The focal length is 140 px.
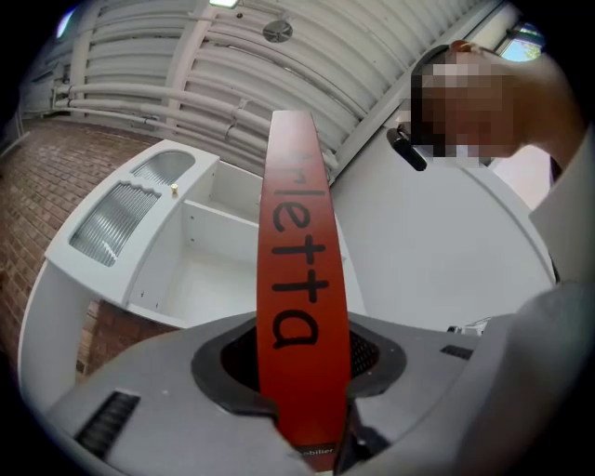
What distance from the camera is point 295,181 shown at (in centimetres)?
8.2

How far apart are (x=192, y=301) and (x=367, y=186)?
1.324 metres

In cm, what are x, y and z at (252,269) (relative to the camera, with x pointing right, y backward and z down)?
(-20.1, -58.7, 13.9)

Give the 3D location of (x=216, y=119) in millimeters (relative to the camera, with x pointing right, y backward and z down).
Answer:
(-667, -839, -957)

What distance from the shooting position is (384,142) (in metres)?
0.991

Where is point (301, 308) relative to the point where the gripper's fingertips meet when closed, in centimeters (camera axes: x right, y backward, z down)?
(-0.7, 5.1, -2.1)

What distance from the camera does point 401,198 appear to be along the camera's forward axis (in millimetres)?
774

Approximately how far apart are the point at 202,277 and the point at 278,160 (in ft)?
1.790

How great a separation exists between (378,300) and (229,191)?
1.024 meters

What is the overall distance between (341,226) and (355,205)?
0.214m

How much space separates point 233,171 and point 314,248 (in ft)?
2.225

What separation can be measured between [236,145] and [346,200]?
1090 mm

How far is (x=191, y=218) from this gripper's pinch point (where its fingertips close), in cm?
46.9

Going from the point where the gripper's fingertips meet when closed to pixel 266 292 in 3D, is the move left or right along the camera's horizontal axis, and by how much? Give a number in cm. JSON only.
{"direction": "left", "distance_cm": 2.3}

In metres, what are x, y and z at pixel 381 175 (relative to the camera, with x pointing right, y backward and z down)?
(0.653, -0.957, -0.489)

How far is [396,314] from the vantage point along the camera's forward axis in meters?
0.598

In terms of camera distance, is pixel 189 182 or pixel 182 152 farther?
pixel 182 152

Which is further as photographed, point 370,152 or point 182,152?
point 370,152

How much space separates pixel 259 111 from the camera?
3.433ft

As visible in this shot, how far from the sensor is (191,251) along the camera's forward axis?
1.584ft

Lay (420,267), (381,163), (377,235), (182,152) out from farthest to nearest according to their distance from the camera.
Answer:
(381,163), (377,235), (420,267), (182,152)

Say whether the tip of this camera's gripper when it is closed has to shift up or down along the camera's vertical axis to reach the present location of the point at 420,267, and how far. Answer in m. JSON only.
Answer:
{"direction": "down", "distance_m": 0.099}

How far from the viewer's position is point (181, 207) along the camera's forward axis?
34.8 cm

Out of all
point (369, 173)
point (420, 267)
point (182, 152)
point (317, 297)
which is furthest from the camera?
point (369, 173)

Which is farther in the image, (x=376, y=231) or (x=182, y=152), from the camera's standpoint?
(x=376, y=231)

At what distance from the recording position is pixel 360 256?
3.102ft

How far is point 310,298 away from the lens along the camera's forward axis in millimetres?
61
